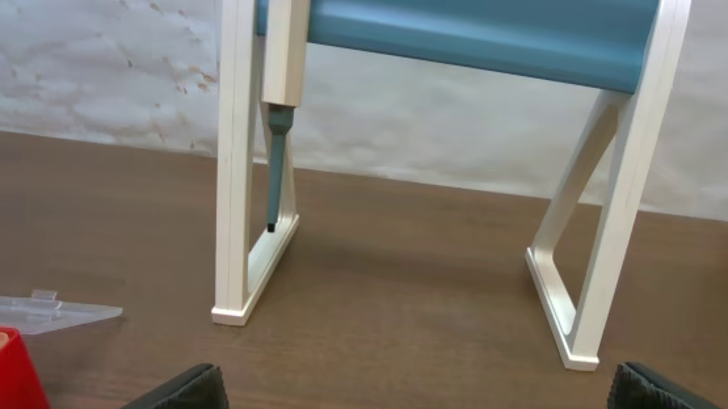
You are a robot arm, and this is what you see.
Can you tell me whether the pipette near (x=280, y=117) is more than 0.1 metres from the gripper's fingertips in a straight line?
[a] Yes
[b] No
a
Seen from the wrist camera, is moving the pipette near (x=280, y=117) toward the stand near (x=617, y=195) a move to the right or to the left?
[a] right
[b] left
a
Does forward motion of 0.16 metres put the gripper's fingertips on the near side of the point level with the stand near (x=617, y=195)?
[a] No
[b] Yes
b
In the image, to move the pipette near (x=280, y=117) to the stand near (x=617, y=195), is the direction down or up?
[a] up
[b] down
b
